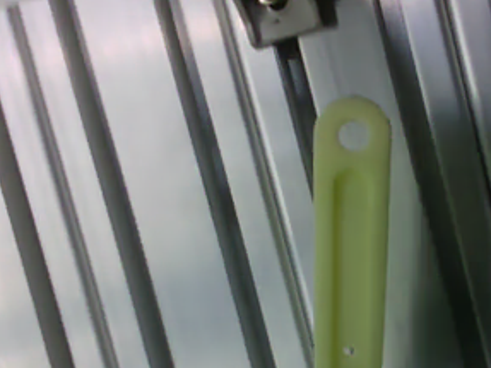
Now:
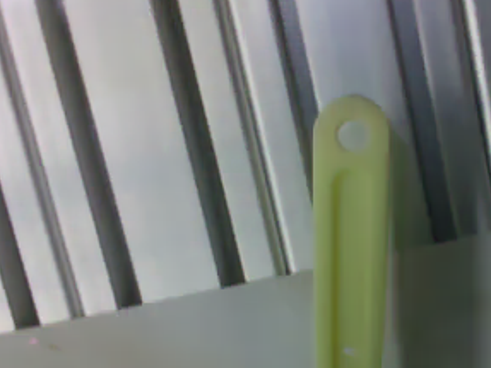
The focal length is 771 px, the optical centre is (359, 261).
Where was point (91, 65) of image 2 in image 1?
hidden
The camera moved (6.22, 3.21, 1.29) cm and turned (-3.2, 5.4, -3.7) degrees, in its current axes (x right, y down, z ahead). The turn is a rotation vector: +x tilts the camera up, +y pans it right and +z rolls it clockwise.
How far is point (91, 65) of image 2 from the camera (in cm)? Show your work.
Same point in image 1: hidden, so can't triangulate
Estimated depth ~ 27.4 cm
